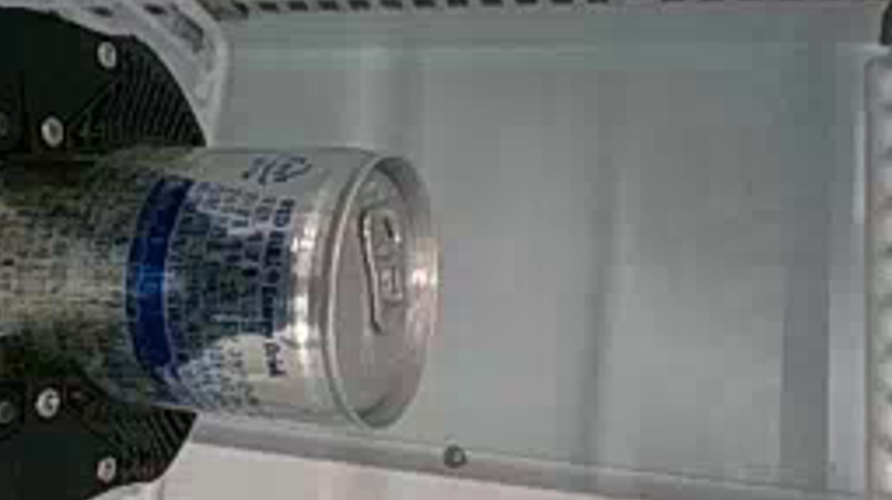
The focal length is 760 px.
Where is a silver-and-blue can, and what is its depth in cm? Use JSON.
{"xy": [232, 284], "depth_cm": 12.9}
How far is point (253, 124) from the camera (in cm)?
35.7
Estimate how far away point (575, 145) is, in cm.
32.5
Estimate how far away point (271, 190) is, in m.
0.14
